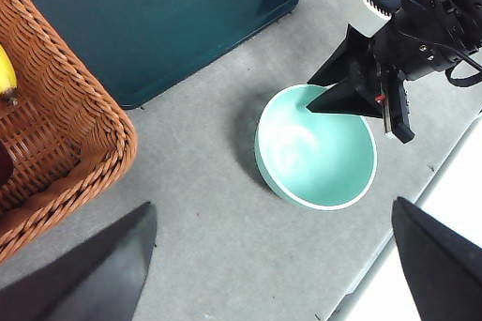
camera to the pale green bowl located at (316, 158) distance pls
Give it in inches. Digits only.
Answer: 17.5
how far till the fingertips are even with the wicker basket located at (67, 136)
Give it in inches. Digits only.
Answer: 8.4
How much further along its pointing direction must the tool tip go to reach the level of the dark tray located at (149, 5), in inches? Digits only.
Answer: 13.6
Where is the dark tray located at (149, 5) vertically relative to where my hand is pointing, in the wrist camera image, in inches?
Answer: 0.7 up
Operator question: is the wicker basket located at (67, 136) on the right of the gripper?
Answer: nope
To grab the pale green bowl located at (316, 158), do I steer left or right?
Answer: right
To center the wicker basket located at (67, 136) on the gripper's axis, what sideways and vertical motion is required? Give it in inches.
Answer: 6.7 left; 2.8 down
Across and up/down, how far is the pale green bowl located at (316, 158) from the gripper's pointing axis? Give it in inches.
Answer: 1.6 right; 5.2 down
